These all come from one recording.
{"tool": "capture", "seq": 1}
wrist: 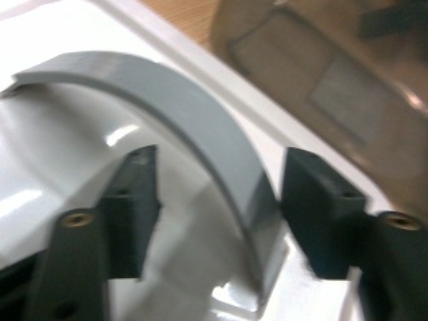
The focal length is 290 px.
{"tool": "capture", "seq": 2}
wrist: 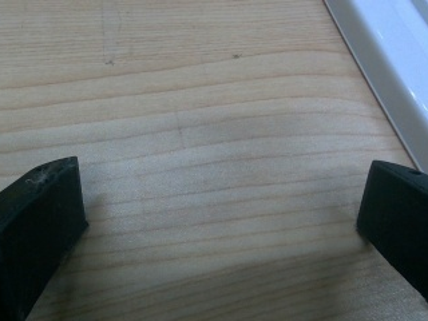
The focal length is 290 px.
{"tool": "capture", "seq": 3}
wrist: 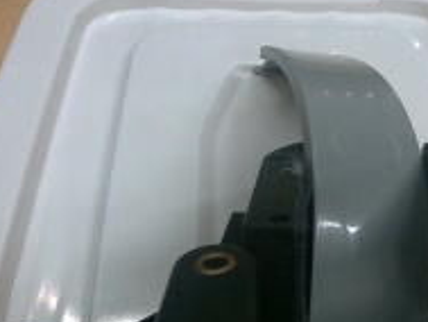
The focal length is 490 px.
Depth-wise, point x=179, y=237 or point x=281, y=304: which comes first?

Point x=281, y=304.

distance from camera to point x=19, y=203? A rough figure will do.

About 157 mm.

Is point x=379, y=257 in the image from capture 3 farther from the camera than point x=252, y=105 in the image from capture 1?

No.

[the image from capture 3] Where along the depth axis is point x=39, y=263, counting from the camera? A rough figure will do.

About 160 mm.

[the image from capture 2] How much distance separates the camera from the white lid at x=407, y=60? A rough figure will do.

About 122 mm.

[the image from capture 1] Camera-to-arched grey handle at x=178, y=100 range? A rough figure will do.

About 75 mm.

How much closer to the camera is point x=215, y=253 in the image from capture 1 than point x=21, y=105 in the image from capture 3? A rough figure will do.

66 mm.

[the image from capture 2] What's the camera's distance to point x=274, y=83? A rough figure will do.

About 123 mm.

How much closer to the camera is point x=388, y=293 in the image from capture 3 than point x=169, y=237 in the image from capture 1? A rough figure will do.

24 mm.

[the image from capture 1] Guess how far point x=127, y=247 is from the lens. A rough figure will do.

About 67 mm.

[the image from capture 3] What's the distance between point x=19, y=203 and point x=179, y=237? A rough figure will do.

About 47 mm.

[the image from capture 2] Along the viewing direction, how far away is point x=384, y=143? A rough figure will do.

About 114 mm.

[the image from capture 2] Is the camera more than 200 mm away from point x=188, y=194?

No.

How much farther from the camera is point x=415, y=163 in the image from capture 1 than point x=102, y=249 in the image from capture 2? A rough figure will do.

121 mm.

